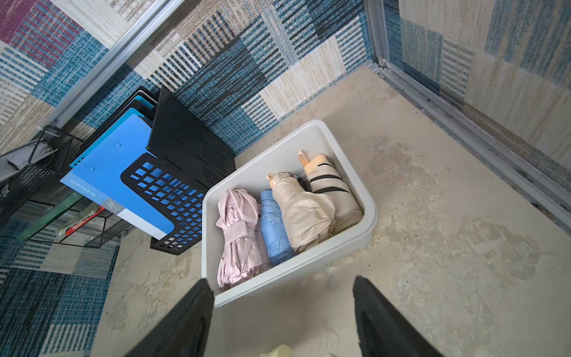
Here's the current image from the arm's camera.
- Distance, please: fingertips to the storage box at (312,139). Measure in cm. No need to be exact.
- 33 cm
